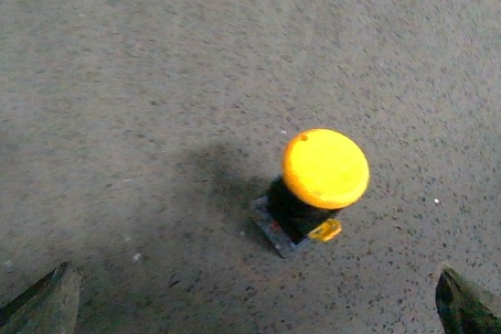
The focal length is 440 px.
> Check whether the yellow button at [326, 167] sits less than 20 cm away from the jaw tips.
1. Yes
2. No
1
